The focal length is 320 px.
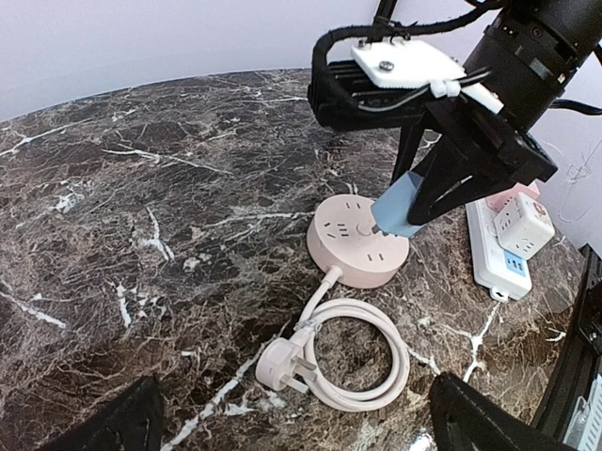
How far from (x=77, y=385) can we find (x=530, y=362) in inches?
17.15

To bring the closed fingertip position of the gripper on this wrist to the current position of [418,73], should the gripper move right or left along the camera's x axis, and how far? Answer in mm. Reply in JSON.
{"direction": "right", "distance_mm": 51}

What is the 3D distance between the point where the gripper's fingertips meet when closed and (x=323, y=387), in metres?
0.132

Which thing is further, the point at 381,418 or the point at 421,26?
the point at 381,418

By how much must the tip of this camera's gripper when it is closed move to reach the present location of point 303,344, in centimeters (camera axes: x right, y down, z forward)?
(0.5, 3.1, 13.1)

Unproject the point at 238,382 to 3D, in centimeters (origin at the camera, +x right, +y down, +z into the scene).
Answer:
(-4.0, 11.4, 21.5)

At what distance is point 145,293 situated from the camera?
24.3 cm

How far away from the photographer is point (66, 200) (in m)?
0.283

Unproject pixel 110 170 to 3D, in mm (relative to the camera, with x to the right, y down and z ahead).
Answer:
(-209, -64, 325)

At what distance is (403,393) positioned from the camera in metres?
0.233

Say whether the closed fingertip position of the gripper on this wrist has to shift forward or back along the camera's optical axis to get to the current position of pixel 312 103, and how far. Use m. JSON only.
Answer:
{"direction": "forward", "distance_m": 0.053}

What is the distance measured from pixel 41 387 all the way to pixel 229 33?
0.614 meters

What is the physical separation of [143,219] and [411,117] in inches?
10.07

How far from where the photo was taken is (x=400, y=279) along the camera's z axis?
1.037 feet

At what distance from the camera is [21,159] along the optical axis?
0.991 feet

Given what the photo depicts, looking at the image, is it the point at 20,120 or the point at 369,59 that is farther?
the point at 20,120

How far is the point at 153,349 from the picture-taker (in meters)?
0.215

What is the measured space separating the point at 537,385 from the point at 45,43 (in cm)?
79.4

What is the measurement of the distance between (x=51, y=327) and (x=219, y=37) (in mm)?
551

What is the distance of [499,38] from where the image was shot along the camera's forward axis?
0.420 feet

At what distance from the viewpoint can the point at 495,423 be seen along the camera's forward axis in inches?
2.28

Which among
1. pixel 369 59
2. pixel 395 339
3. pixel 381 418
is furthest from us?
pixel 395 339

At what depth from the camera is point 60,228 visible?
10.21 inches

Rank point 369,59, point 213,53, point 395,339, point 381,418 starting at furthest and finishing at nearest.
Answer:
point 213,53, point 395,339, point 381,418, point 369,59

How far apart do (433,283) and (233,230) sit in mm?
216

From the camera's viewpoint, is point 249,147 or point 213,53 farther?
point 213,53

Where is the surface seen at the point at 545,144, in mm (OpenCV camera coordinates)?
(534, -175, 524)
